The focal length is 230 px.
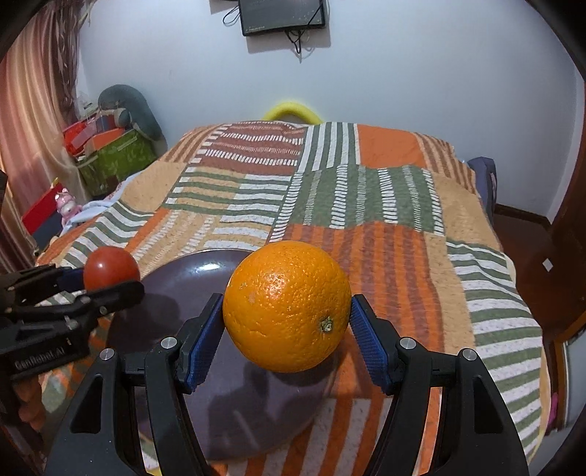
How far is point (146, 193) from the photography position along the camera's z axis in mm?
343

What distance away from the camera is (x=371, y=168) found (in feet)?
1.014

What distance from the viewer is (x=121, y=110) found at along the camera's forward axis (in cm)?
96.4

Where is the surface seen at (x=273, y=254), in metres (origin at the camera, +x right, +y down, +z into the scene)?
(-0.006, 0.006, 0.105)

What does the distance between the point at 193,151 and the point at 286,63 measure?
2.822 feet

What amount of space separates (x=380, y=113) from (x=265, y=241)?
1.060 m

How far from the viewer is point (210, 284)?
202mm

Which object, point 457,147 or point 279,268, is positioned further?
point 457,147

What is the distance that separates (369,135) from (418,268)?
0.278 metres

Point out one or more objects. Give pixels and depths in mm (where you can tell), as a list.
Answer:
- green box [113, 161]: 1012 mm
- dark screen [282, 14]

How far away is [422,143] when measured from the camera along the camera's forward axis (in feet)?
1.081

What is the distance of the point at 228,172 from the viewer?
14.27 inches

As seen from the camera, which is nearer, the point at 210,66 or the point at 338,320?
the point at 338,320

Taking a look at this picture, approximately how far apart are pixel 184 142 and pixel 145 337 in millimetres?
399

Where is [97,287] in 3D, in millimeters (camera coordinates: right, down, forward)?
(-123, 30, 108)

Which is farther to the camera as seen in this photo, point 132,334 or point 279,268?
point 132,334

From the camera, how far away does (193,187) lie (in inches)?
13.41

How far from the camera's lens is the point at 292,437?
100mm
